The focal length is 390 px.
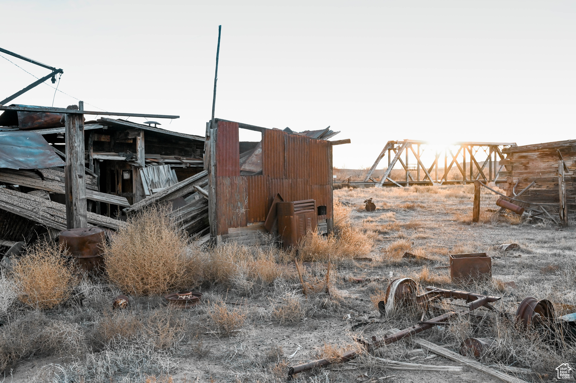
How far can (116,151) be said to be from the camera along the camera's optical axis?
1538 cm

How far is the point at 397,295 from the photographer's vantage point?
4941 millimetres

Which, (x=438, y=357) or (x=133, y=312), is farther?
(x=133, y=312)

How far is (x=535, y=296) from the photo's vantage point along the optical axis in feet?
18.1

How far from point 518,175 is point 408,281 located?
13.6 metres

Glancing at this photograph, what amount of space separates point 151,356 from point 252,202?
17.6 feet

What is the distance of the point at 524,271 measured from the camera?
7.48 metres

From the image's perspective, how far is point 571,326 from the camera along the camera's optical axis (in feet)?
13.2

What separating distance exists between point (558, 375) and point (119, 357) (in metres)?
4.04

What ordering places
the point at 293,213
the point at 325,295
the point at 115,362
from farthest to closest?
the point at 293,213, the point at 325,295, the point at 115,362

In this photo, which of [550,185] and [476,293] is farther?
[550,185]

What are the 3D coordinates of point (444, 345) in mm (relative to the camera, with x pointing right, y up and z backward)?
(1681, -1650, -4176)

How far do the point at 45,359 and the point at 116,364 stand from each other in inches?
34.3

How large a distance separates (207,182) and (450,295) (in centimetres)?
845

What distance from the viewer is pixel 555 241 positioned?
35.6ft

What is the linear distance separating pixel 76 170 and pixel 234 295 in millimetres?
3828

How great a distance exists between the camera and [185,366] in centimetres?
378

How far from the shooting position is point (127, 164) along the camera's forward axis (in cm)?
1535

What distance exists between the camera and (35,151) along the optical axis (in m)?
10.8

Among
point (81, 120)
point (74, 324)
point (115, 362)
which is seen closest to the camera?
point (115, 362)

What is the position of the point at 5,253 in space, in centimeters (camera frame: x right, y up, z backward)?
(-586, -128, -807)

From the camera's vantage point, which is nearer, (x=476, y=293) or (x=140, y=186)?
(x=476, y=293)

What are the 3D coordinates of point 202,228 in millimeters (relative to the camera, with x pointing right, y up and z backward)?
(-2058, -883, -9328)
